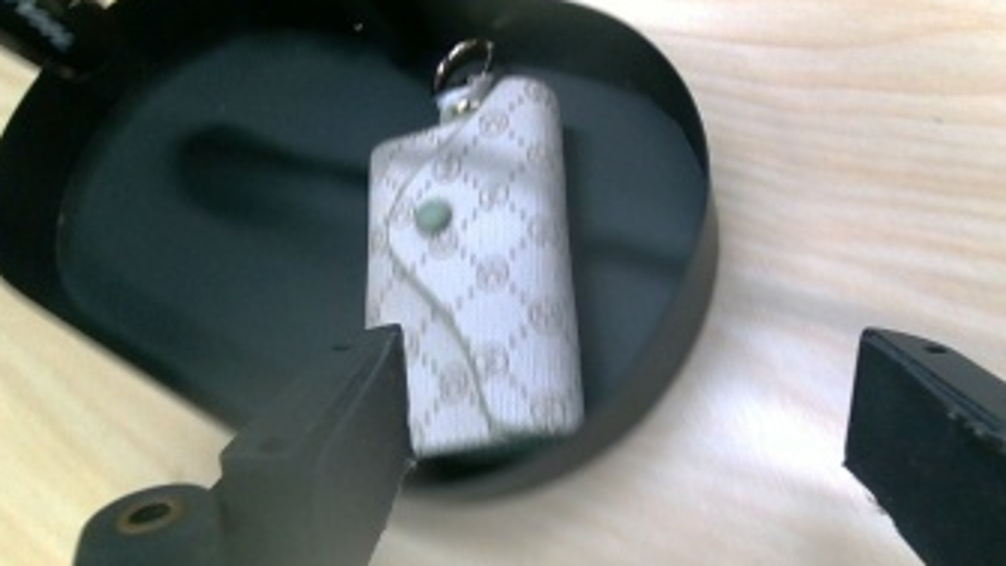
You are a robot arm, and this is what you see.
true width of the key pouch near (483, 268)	5.8 cm
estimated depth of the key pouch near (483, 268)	17.0 cm
